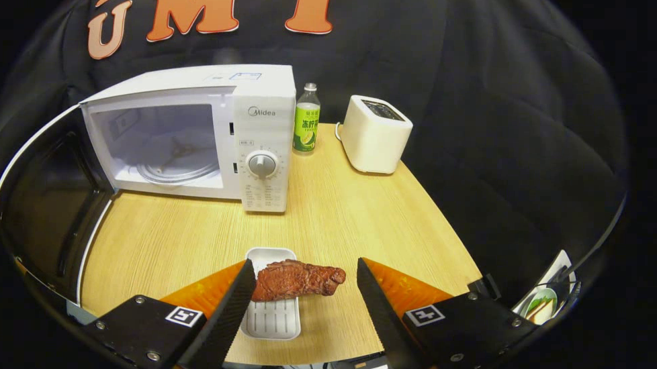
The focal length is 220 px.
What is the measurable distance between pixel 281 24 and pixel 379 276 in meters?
0.735

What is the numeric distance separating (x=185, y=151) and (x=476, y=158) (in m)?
0.902

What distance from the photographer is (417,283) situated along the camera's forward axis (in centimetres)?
11.0

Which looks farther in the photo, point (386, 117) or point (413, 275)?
point (386, 117)

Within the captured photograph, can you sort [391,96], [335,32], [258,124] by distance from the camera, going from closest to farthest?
1. [258,124]
2. [335,32]
3. [391,96]

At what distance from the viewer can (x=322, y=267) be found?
0.774 ft

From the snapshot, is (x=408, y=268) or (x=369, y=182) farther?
(x=369, y=182)

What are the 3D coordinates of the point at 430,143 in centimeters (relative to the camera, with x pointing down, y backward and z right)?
(-18.1, -80.7, 43.0)

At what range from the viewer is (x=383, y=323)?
0.086 metres

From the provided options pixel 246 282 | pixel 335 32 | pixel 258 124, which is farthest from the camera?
pixel 335 32

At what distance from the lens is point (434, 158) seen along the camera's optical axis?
80.9cm

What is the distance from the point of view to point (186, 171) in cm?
36.6

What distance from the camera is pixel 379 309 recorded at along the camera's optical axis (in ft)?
0.315

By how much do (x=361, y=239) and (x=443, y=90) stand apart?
720mm

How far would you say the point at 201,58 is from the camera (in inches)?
19.80

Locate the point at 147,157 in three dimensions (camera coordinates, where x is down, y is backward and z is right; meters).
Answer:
(-0.062, -0.369, -0.423)

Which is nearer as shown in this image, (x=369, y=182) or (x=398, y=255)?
(x=398, y=255)

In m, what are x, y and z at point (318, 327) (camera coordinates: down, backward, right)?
(0.223, -0.230, -0.006)

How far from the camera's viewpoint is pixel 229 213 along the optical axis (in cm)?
36.8

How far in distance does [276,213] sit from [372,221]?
0.187 meters

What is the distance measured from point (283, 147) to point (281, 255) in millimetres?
176

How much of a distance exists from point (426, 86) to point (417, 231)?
64.8 cm

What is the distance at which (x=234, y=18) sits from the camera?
16.60 inches
